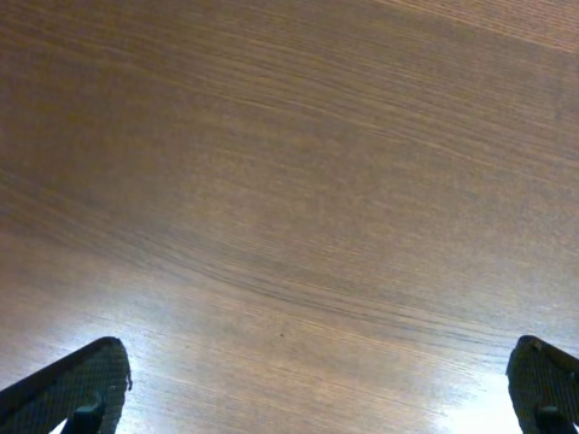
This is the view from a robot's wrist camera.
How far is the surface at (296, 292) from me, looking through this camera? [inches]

About 14.1 inches

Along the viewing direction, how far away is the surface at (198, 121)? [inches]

About 13.8 inches

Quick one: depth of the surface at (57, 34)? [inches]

About 14.2 inches

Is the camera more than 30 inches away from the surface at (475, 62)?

No

